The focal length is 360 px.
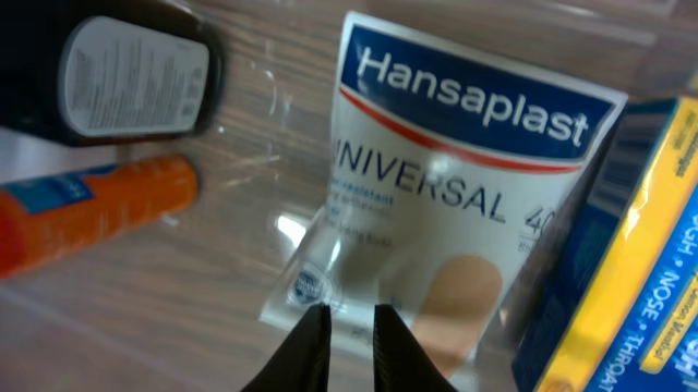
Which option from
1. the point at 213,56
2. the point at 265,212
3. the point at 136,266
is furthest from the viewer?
the point at 136,266

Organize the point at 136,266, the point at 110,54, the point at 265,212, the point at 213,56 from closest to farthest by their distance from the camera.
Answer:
1. the point at 110,54
2. the point at 213,56
3. the point at 265,212
4. the point at 136,266

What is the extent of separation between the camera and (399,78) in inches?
3.70

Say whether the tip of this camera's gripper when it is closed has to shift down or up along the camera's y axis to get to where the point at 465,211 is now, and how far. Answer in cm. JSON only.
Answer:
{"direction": "up", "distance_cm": 3.0}

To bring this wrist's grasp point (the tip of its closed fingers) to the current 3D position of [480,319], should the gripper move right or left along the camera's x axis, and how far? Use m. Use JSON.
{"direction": "right", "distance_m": 0.040}

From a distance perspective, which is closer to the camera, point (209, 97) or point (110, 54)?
point (110, 54)

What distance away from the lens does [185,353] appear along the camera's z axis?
201 millimetres

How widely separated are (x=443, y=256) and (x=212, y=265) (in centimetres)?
12.8

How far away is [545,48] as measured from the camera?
0.419 ft

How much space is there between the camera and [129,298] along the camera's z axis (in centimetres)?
20.1

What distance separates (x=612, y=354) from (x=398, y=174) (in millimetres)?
87

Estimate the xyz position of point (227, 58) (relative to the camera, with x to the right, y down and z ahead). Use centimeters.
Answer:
(-5.2, -6.0, 15.5)

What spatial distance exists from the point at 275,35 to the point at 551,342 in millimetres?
156

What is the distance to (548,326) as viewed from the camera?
0.410ft

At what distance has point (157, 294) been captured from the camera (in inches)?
7.68

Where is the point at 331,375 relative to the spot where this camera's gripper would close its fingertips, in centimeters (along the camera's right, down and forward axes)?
(-0.7, 5.9, 8.7)

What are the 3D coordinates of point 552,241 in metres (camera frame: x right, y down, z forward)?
(0.082, 0.018, 0.139)

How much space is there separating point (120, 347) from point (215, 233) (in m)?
0.107

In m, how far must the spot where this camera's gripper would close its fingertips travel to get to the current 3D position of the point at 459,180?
0.050

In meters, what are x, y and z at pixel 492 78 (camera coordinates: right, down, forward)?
(0.038, -0.030, 0.091)

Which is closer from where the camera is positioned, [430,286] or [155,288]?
[430,286]

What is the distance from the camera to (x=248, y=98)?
0.515 ft

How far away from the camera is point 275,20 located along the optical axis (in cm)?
14.7

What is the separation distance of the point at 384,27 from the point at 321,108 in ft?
0.204

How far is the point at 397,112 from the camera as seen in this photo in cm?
9.6

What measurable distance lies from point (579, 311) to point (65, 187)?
166 millimetres

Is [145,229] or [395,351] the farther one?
[145,229]
